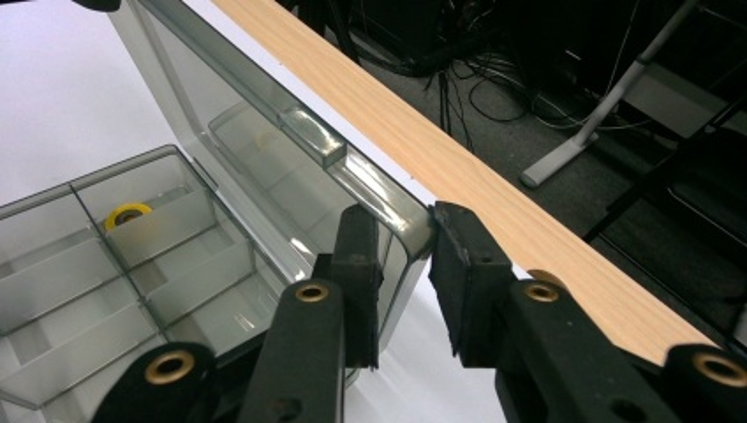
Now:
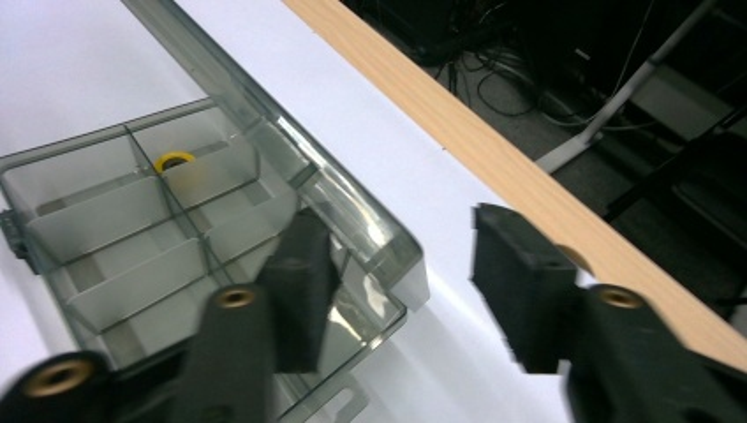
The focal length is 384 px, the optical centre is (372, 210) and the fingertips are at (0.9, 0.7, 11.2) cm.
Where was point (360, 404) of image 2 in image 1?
out of view
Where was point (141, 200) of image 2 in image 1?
[93, 257]
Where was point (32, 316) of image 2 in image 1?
out of view
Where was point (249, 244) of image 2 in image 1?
[205, 295]
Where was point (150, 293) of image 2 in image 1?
[97, 358]
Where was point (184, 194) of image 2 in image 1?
[135, 250]
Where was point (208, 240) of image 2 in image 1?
[153, 299]
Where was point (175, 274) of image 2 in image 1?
[124, 335]
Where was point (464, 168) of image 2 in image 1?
[433, 195]
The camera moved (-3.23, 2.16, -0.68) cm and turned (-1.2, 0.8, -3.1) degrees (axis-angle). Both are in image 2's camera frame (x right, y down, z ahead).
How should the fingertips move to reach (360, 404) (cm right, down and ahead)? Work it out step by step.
In image 1: out of view, so can't triangulate
Estimated depth: about 17.7 cm
Right of the camera = (x - centre x) * depth / focal length = (360 - 372) * 17.7 / 384 = -0.6 cm
Down from the camera = (y - centre y) * depth / focal length = (404 - 210) * 17.7 / 384 = 8.9 cm
Offset = (right, down, depth) - fingertips = (-0.6, 8.9, 17.7) - (0.9, 0.7, 11.2) = (-1.5, 8.2, 6.5) cm
Between the fingers? no
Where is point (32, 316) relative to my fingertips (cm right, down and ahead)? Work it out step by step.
In image 1: out of view, so can't triangulate
Estimated depth: about 19.7 cm
Right of the camera: about -17.6 cm
Down from the camera: about 5.5 cm
Offset = (right, down, depth) - fingertips = (-17.6, 5.5, 19.7) - (0.9, 0.7, 11.2) = (-18.5, 4.8, 8.5) cm
Between the fingers? no
